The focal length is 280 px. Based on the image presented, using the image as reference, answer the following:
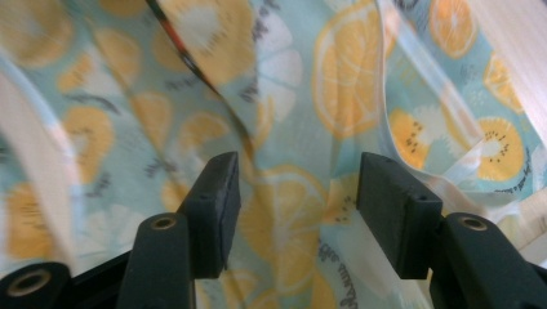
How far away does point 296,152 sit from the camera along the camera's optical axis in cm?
12.4

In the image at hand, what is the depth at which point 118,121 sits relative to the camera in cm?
15.5

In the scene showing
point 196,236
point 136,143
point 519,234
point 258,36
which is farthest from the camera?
point 519,234

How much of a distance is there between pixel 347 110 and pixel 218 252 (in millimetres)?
87

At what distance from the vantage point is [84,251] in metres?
0.12

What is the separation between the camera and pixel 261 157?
0.12 m

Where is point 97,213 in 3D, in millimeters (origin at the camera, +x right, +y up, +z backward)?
(-90, -30, -143)

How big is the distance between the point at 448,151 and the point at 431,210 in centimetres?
12.2

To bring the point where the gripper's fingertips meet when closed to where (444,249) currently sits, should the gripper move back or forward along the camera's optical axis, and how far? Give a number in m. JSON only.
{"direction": "back", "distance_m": 0.046}

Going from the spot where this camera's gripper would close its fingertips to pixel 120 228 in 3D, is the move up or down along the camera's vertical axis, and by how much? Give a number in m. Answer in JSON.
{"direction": "down", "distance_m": 0.029}

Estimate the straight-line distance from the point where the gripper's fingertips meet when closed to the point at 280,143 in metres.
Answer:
0.02

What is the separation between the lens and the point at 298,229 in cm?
12.4

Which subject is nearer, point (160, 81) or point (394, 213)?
point (394, 213)

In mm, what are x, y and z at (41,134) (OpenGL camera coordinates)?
(-125, 11, -151)

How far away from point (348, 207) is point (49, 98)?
0.17m

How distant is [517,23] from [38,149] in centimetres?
42.7

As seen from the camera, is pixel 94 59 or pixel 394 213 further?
pixel 94 59

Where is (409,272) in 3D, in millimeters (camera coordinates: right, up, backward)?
(37, -32, -75)

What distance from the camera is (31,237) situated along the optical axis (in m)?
0.14

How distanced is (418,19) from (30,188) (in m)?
0.25

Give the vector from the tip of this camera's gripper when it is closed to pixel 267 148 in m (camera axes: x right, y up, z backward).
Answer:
(-0.011, 0.009, -0.011)

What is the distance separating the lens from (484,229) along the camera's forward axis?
6.3 centimetres

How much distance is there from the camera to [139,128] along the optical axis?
0.15 m

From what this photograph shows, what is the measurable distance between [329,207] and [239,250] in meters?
0.05

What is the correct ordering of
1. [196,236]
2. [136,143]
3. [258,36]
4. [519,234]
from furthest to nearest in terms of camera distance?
[519,234] > [136,143] > [258,36] > [196,236]

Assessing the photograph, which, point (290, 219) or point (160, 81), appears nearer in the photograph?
point (290, 219)

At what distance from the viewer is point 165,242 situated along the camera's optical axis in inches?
2.38
